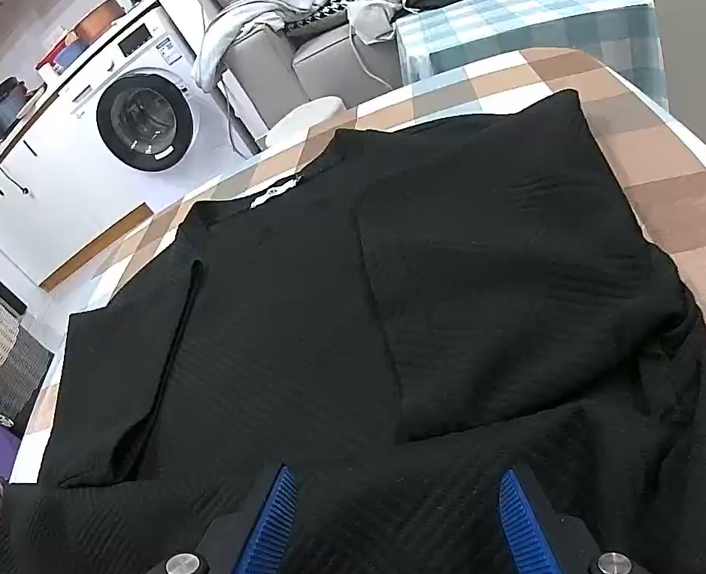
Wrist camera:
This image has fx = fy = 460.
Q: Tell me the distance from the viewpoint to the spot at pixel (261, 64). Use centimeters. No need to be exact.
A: 146 centimeters
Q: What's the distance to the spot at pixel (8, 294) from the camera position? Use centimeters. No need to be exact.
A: 229 centimeters
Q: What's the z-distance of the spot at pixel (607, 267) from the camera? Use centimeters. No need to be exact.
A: 20 centimeters
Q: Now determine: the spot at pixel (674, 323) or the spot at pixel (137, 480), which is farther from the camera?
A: the spot at pixel (137, 480)
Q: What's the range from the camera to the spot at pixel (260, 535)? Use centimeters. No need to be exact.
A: 8 centimeters
